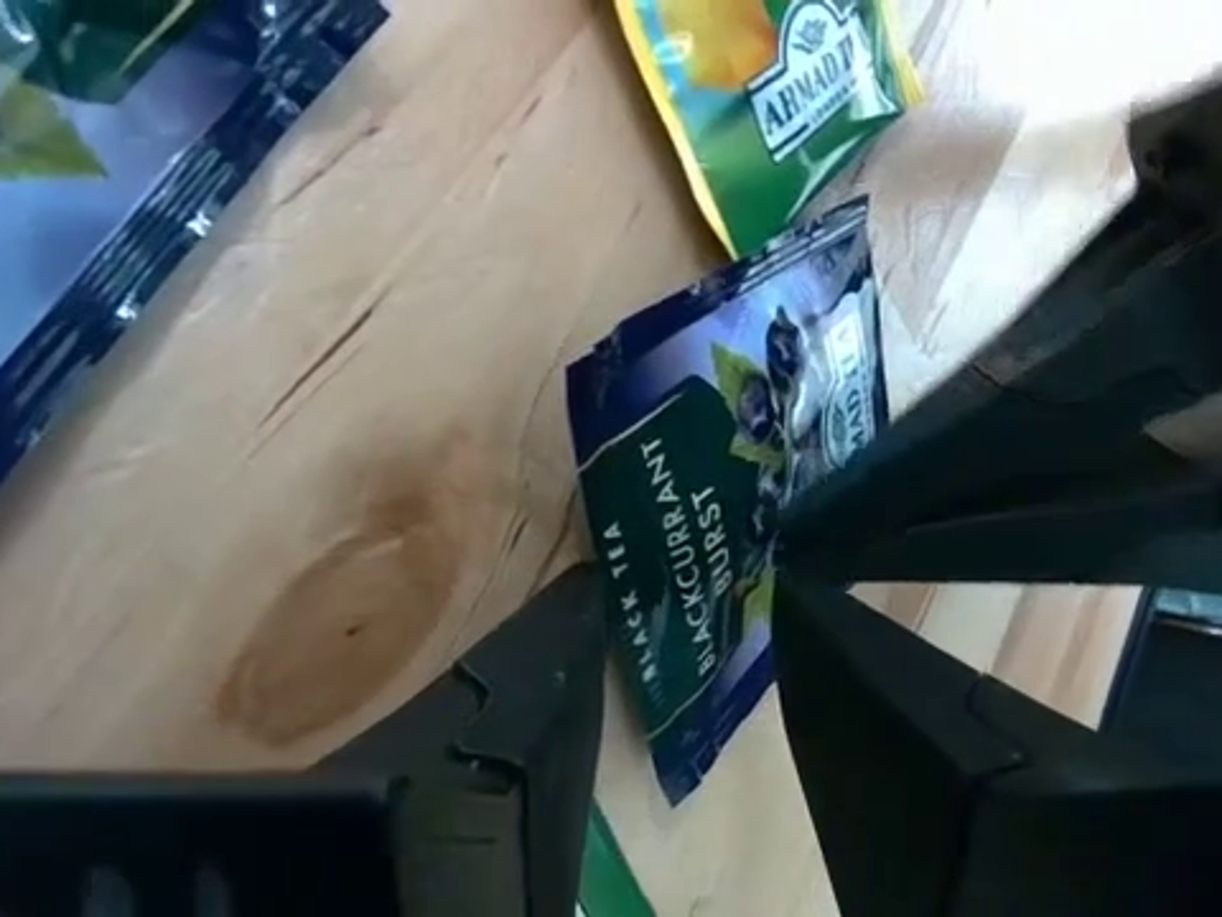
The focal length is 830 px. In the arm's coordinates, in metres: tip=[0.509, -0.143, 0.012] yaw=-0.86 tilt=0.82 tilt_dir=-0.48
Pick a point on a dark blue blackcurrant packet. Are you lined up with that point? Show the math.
Dark blue blackcurrant packet: at (729, 485)
Going straight down, the gripper lands at: (701, 608)
Error right in the picture: about 0.004 m
Error up in the picture: about 0.016 m
Picture right, in the arm's axes = (cos(yaw), sin(yaw)) = (cos(-0.86), sin(-0.86)) = (0.652, -0.758)
Picture up, in the arm's axes = (-sin(yaw), cos(yaw)) = (0.758, 0.652)
Move = error right * picture right + error up * picture up = 0.004 * (0.652, -0.758) + 0.016 * (0.758, 0.652) = (0.015, 0.007) m
Target = tip + move = (0.509, -0.143) + (0.015, 0.007) = (0.524, -0.136) m
Length of the move = sqrt(0.015^2 + 0.007^2) = 0.017 m
Lined up (within 0.02 m)? 0.017 < 0.02, so yes
